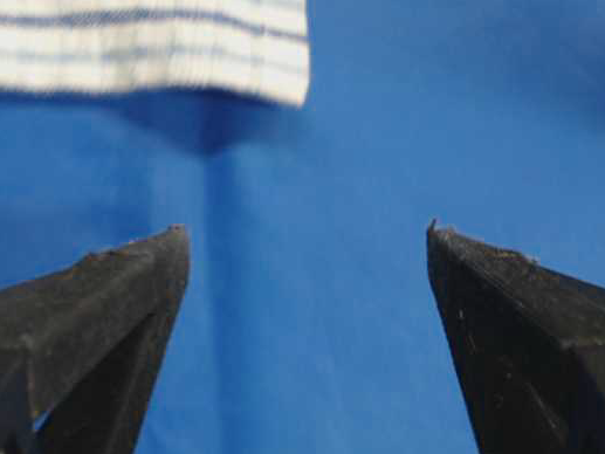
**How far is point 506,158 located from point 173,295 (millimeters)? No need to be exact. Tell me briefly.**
Point 173,295 lies at a distance from point 506,158 of about 192 millimetres.

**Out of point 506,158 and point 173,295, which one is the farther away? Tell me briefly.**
Between point 506,158 and point 173,295, the greater distance from the camera belongs to point 506,158.

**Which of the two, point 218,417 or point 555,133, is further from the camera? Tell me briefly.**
Comparing point 218,417 with point 555,133, the object at greater depth is point 555,133.

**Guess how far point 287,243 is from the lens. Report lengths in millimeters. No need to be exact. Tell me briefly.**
From the lens, point 287,243 is about 270 millimetres away.

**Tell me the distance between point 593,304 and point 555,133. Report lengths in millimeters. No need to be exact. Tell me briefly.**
The distance of point 593,304 from point 555,133 is about 220 millimetres.

